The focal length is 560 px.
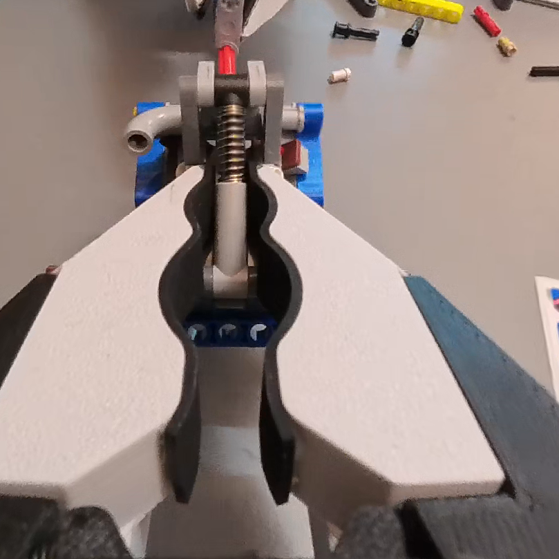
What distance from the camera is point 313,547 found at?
163 millimetres

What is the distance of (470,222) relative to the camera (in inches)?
9.21

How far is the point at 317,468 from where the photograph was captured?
0.073 meters

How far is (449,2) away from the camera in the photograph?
1.071ft

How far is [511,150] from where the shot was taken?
0.260 metres
